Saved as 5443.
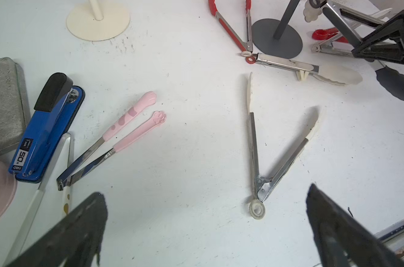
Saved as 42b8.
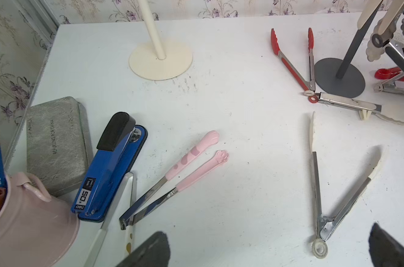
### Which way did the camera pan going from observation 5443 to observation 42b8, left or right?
left

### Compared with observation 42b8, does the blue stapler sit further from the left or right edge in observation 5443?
right

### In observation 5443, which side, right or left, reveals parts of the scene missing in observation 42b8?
right

